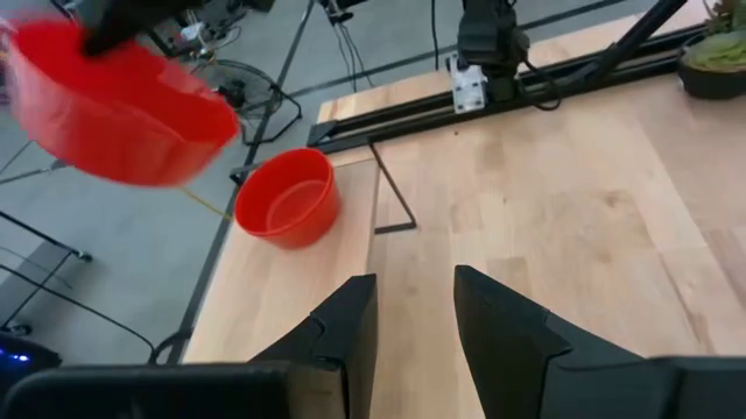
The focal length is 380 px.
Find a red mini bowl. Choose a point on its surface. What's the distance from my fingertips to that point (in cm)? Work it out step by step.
Where the fingertips would meet: pixel (411, 279), depth ≈ 11.0 cm
Red mini bowl: pixel (288, 204), depth ≈ 44.3 cm
Forward = object depth − fingertip depth = 44.3 − 11.0 = 33.3 cm
Right of the fingertips ≈ -11.3 cm
Down from the fingertips ≈ -3.0 cm
Total distance = √(forward² + right² + down²) = √(33.3² + (-11.3)² + (-3.0)²) = 35.3 cm
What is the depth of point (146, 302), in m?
1.928
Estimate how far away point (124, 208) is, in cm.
255.6
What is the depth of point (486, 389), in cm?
8.2
